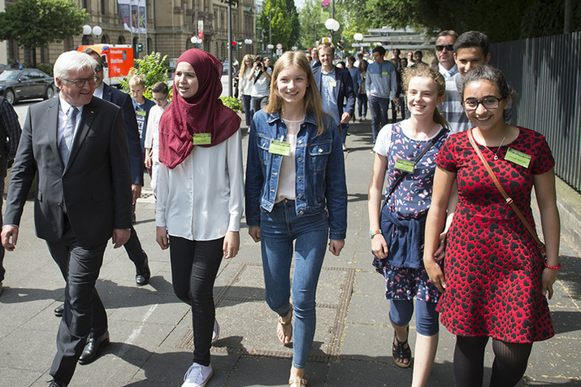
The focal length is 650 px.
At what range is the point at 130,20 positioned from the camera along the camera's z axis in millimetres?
42940

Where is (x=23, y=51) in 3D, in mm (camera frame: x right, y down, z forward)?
(-20338, -10816, 48656)

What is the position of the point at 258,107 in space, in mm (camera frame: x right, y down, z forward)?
(-638, -1726, 12919)

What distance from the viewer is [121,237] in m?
3.61

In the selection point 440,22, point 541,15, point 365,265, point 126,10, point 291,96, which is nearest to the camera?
point 291,96

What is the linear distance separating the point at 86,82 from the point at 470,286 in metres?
2.26

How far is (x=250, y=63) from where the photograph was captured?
45.0 feet

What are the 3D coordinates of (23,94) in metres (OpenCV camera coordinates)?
(-11.68, -4.31, 27.93)

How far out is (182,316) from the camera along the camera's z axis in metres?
4.60

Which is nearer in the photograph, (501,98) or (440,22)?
(501,98)

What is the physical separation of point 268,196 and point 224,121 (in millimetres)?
478

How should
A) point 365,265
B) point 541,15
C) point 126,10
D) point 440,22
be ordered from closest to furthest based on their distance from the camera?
point 365,265
point 541,15
point 440,22
point 126,10

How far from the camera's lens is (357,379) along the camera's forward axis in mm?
3665

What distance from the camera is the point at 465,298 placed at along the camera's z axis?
2899 millimetres

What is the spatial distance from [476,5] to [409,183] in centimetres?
1423

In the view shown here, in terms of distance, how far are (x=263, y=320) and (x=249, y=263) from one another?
1320mm

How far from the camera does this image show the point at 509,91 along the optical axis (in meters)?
2.90

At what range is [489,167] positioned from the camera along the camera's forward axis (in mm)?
2805

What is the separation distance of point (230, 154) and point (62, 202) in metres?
0.95

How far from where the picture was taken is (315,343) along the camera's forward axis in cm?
413

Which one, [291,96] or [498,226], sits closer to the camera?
[498,226]

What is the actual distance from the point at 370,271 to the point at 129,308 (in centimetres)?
203

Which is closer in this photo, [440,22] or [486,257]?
[486,257]
